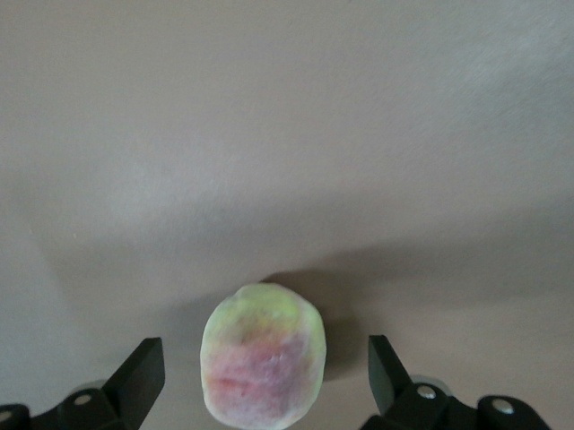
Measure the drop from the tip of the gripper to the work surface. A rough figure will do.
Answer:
The tips are 6 cm up.
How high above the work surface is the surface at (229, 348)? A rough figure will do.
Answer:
It's 5 cm up.
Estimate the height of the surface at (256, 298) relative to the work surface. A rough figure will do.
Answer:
Its height is 3 cm.
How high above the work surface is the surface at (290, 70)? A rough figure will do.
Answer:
Its height is 0 cm.
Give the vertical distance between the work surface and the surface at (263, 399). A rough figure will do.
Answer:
Its height is 6 cm.
